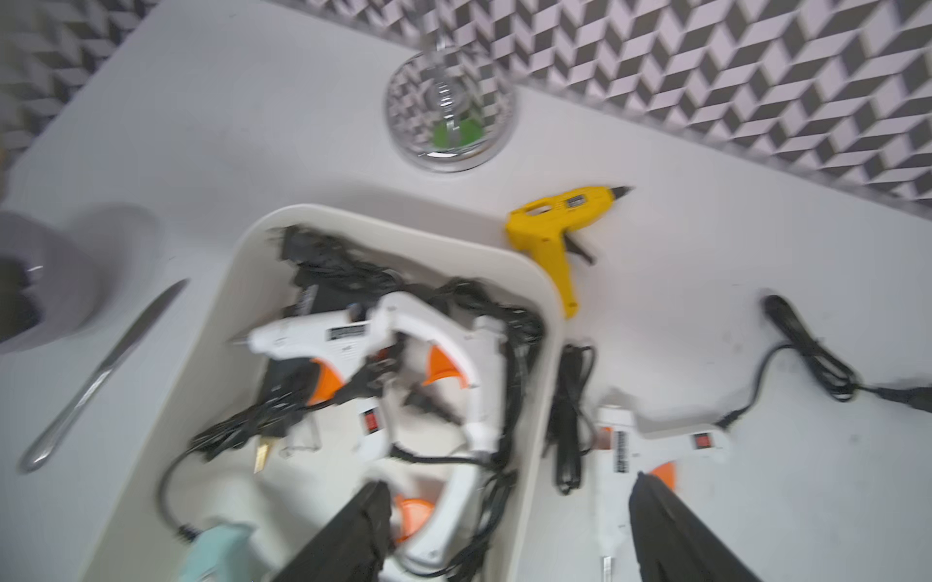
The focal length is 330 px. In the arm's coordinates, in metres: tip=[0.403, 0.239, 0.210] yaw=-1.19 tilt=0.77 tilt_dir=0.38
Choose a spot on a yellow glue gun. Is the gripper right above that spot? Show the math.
Yellow glue gun: pixel (556, 227)
Going straight down, the gripper lands at: (485, 440)
Offset right in the picture ≈ 0.069 m
Offset up in the picture ≈ 0.181 m
Picture right, in the arm's axes = (cos(yaw), sin(yaw)) = (cos(-1.19), sin(-1.19)) = (0.372, -0.928)
Picture up, in the arm's axes = (-sin(yaw), cos(yaw)) = (0.928, 0.372)
Move = offset right × picture right + offset up × picture up = 0.069 × (0.372, -0.928) + 0.181 × (0.928, 0.372) = (0.194, 0.003) m
Goal = tip + move = (0.403, 0.239) + (0.194, 0.003) = (0.597, 0.242) m
Distance to move = √(0.194² + 0.003²) = 0.194 m
Lined up (within 0.02 m)? 0.194 ≥ 0.02, so no
